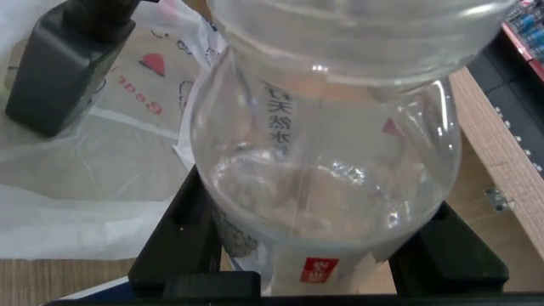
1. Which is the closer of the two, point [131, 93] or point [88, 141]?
point [88, 141]
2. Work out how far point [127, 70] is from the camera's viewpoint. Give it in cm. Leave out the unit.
29.7
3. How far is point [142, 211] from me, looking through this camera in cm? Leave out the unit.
20.2
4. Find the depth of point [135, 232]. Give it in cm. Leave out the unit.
18.7
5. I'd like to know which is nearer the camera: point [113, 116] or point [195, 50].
point [113, 116]
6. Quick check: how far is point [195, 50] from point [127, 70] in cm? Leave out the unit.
7.9
